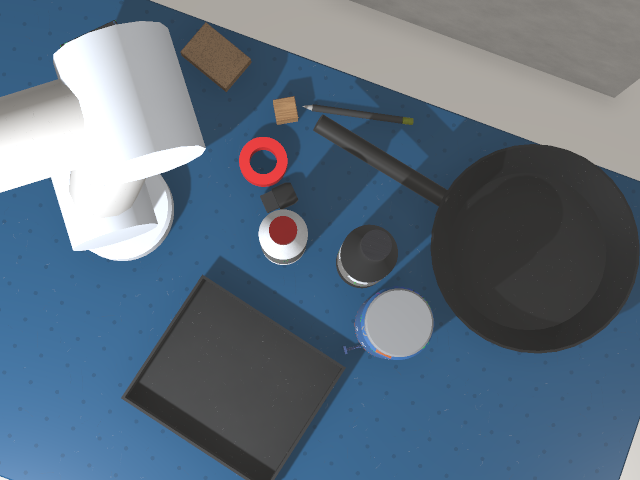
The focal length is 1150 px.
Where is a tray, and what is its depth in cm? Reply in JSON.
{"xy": [233, 382], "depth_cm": 132.4}
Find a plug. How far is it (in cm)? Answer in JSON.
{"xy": [279, 197], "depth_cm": 133.1}
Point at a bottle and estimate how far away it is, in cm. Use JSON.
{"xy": [366, 256], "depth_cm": 111.4}
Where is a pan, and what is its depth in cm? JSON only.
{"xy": [523, 242], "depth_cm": 134.8}
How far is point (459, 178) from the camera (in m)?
1.311
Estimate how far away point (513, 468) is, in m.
1.326
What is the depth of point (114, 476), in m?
1.313
